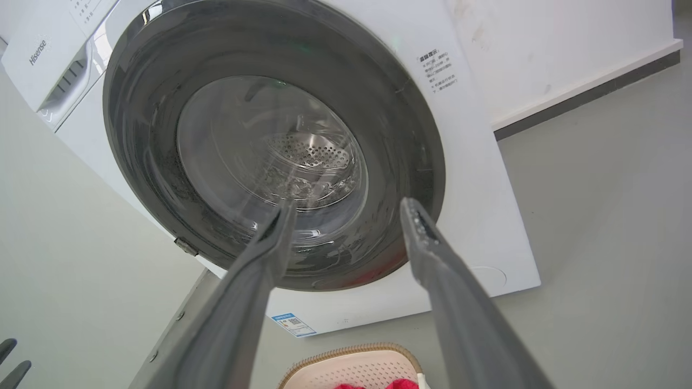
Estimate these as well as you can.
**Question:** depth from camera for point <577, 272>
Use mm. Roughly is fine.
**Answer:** 502 millimetres

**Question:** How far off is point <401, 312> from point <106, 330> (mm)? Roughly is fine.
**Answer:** 1192 millimetres

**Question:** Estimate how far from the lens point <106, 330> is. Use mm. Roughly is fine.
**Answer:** 1023 millimetres

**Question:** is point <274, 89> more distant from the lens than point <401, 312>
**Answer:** no

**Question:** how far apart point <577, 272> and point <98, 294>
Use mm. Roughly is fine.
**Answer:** 1530 millimetres

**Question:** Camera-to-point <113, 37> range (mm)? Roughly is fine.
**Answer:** 345 millimetres

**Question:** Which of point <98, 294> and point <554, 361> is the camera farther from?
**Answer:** point <98, 294>

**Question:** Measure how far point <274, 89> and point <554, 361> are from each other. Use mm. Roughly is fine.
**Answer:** 620 millimetres

